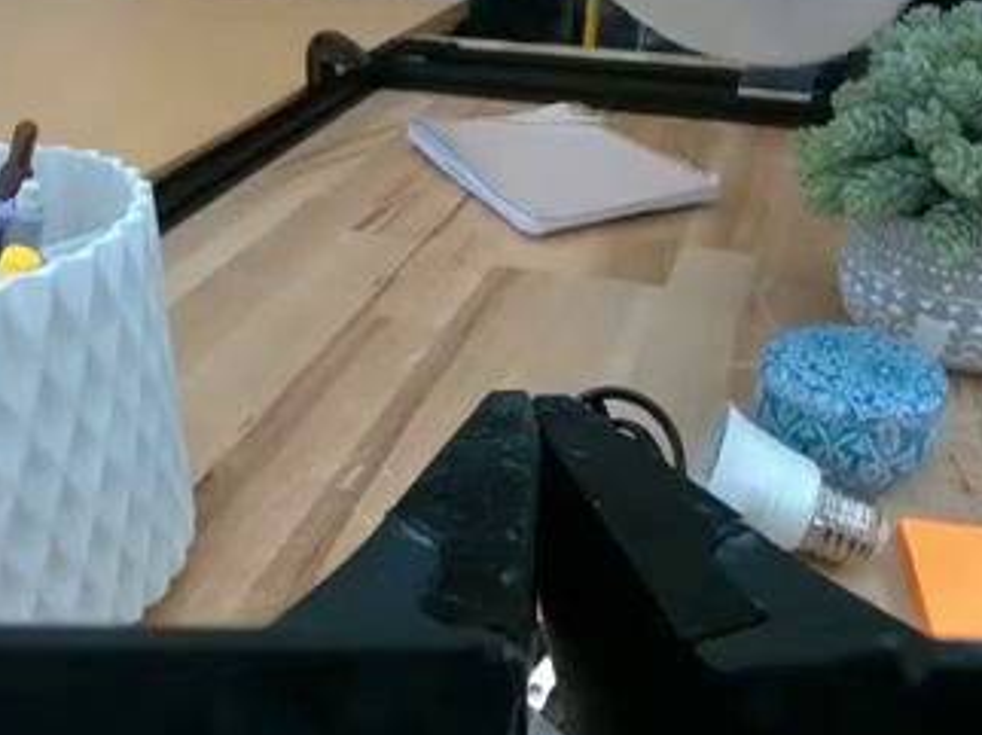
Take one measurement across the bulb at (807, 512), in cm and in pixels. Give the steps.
Real span: about 5.8 cm
Edge pixels: (721, 452), (866, 553)
Span in pixels = sqrt((866 - 721)^2 + (553 - 452)^2) = 177 px
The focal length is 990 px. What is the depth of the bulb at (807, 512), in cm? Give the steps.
Distance = focal length * real span / span in pixels = 990 * 5.8 / 177 = 32.4 cm
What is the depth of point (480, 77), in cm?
80.2
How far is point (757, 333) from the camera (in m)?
0.44
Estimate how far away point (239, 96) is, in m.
0.82
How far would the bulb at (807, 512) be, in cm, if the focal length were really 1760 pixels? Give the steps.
Distance = focal length * real span / span in pixels = 1760 * 5.8 / 177 = 57.7 cm
